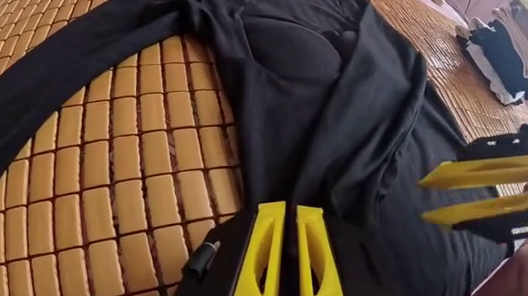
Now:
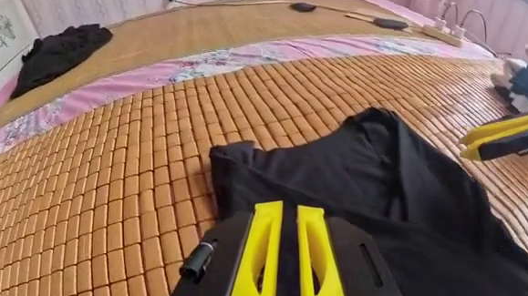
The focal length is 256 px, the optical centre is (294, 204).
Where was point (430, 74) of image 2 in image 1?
[403, 1]
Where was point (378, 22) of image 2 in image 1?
out of view
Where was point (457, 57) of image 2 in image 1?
[432, 7]
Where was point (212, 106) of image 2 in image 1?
out of view
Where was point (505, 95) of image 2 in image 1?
[463, 42]
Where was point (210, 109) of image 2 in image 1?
out of view
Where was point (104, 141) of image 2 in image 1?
out of view
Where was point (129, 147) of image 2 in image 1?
out of view
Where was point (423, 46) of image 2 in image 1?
out of view
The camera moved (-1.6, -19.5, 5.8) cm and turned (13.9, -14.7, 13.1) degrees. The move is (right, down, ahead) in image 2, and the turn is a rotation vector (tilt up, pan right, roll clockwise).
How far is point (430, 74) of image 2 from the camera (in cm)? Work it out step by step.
In image 1: (403, 1)
Lens distortion: too large to triangulate
Depth ~ 61.2 cm
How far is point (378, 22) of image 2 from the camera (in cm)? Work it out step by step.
In image 1: out of view, so can't triangulate
Depth ~ 88.7 cm
